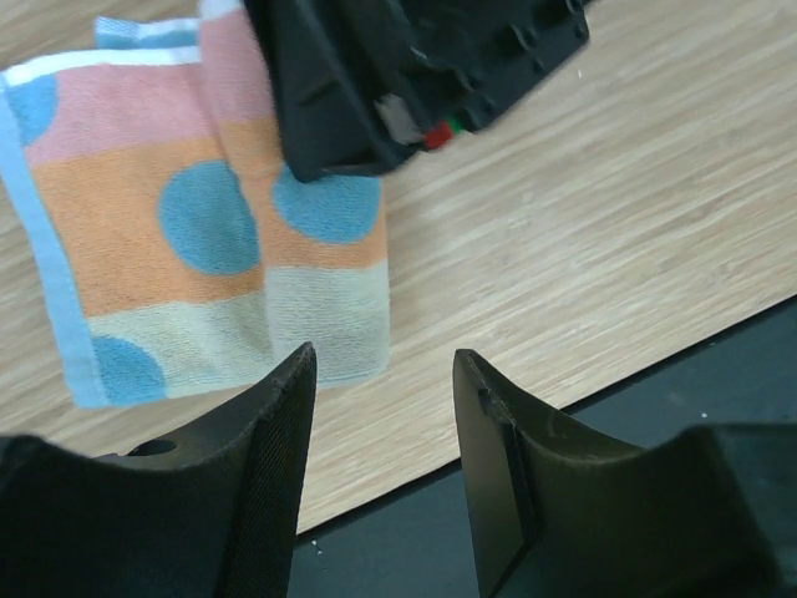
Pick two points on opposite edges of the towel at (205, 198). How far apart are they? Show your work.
True size: about 14.7 cm
Opposite edges: (21, 217), (379, 182)
Apparent size = sqrt((379 - 21)^2 + (217 - 182)^2) = 360 px
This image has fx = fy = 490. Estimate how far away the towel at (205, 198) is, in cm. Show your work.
Depth = focal length * true size / apparent size = 490 * 14.7 / 360 = 20.0 cm
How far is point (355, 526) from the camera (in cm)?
25.3
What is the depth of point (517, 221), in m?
0.225
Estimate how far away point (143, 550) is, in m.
0.051
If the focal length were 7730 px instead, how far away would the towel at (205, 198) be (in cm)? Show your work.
Depth = focal length * true size / apparent size = 7730 * 14.7 / 360 = 315.6 cm
